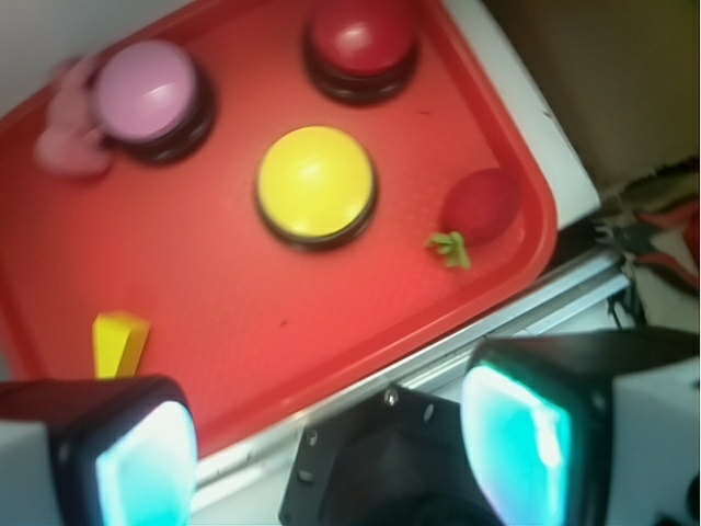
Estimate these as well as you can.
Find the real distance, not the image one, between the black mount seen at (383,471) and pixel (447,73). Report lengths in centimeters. Roughly 27.6 cm.
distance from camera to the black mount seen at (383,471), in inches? Its depth is about 7.7 in.
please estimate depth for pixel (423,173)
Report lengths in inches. It's 10.4 in away.
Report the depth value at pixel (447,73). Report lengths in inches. Pixel (447,73) sits about 10.5 in away.
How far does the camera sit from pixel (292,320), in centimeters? Maybe 26.1 cm.
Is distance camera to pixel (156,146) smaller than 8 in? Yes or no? No
